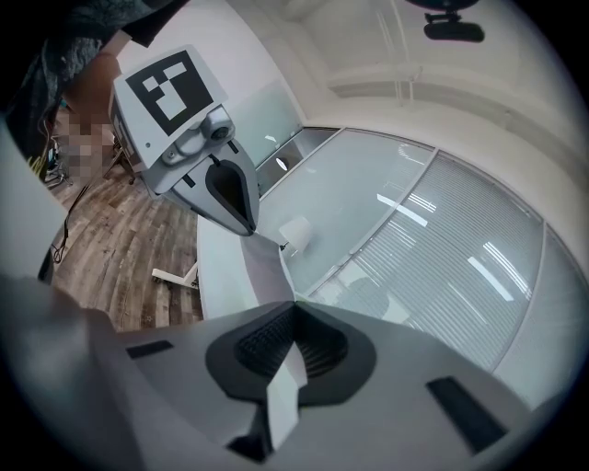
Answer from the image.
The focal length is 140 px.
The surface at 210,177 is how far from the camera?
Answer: It's 0.127m away.
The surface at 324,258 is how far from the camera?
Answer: It's 0.748m away.
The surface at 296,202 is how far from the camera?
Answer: It's 1.033m away.
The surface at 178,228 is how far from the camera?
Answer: It's 1.218m away.
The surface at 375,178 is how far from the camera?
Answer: It's 0.797m away.
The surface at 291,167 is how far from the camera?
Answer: It's 1.456m away.
